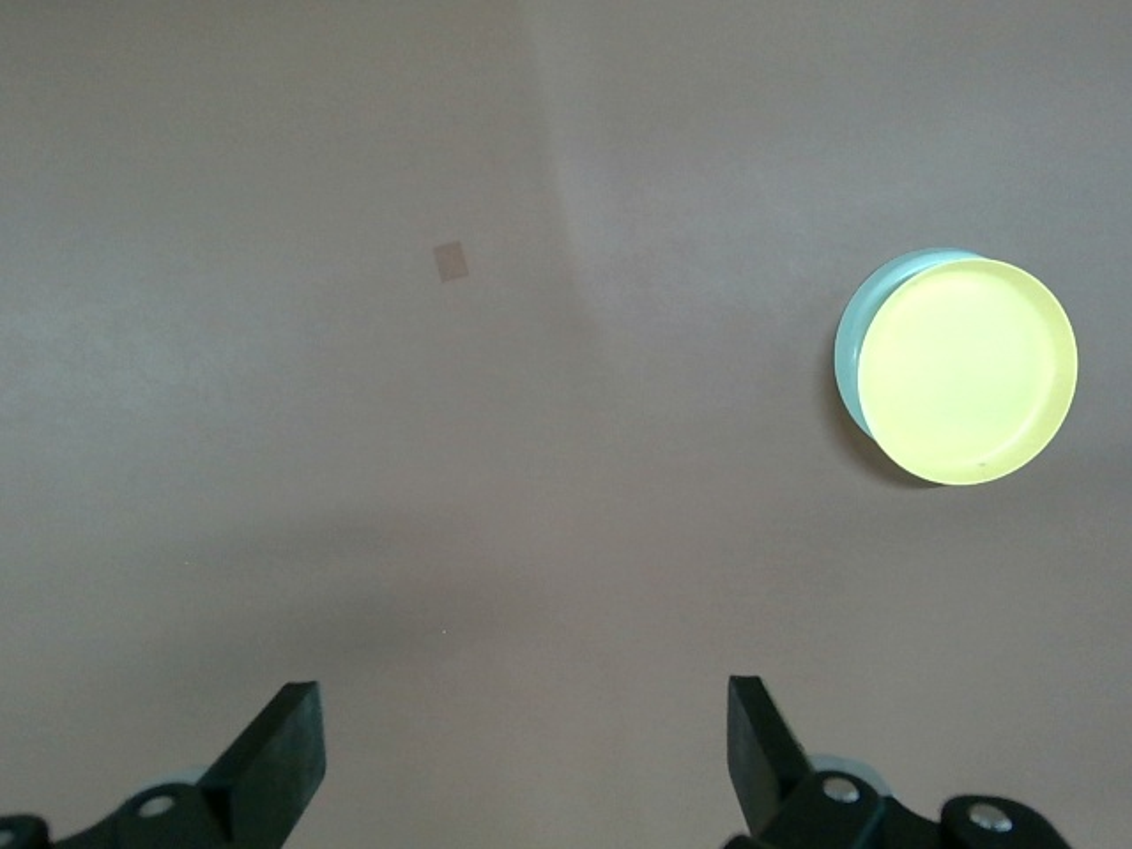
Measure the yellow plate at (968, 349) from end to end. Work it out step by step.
Physical size ≈ 18.6 cm
Endpoints: (967, 260), (967, 483)
Size in pixels = 483 − 260 = 223 px
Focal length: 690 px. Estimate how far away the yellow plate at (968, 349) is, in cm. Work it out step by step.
Depth = focal length × physical size / size in pixels = 690 × 18.6 / 223 = 57.6 cm
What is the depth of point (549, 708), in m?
0.611
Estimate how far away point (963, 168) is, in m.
0.575
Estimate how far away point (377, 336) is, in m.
0.574
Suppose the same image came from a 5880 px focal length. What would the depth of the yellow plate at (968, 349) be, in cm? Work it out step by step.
Depth = focal length × physical size / size in pixels = 5880 × 18.6 / 223 = 490.4 cm
